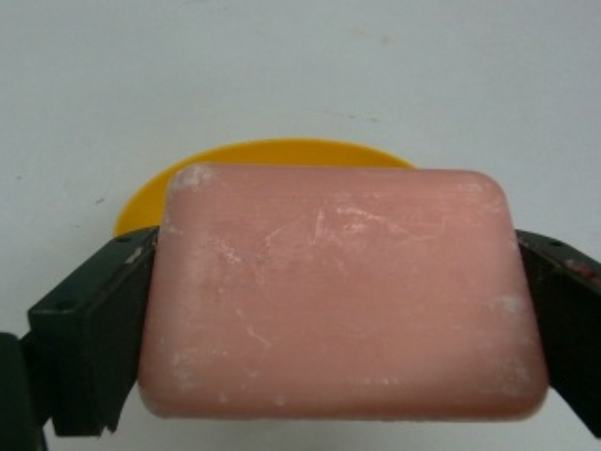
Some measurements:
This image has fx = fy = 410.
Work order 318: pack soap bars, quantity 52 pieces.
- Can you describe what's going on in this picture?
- A black gripper is holding a pink, rounded rectangular block that looks like a bar of soap, with pale scuffs on its surface. Behind it, a yellow-orange object with a curved edge is partly hidden. The surface underneath is a plain, light grey-white with a few small marks.
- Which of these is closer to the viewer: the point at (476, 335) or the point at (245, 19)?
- The point at (476, 335)
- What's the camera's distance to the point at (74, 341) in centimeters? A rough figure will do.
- About 6 centimetres
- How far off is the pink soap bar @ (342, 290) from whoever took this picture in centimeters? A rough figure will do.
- About 8 centimetres
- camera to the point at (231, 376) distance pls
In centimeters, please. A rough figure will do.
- About 7 centimetres
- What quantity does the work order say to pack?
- 52 pieces
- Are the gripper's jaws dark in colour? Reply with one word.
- Yes
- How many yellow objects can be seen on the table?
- There is one yellow object.
